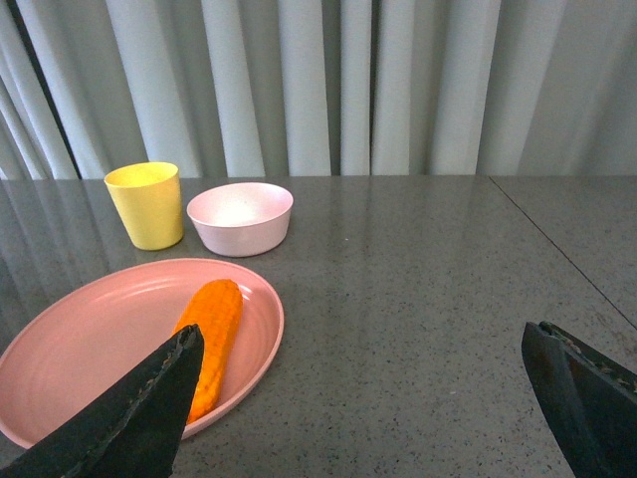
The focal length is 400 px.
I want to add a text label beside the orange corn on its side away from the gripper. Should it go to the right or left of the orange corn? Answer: left
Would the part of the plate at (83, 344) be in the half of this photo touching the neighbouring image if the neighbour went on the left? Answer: yes
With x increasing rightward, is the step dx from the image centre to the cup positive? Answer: no
